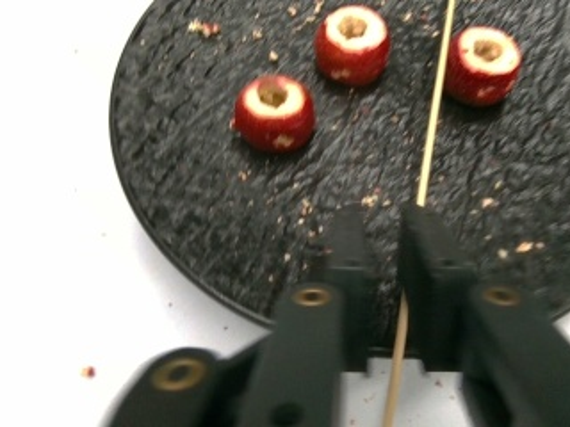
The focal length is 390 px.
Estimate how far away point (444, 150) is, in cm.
15.4
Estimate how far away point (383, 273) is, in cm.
11.3
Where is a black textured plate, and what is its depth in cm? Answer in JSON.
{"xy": [545, 178], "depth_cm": 14.6}
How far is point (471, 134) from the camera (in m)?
0.158
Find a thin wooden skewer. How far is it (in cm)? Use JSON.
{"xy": [398, 351], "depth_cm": 9.8}
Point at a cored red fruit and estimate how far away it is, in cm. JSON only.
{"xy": [353, 41], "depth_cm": 15.1}
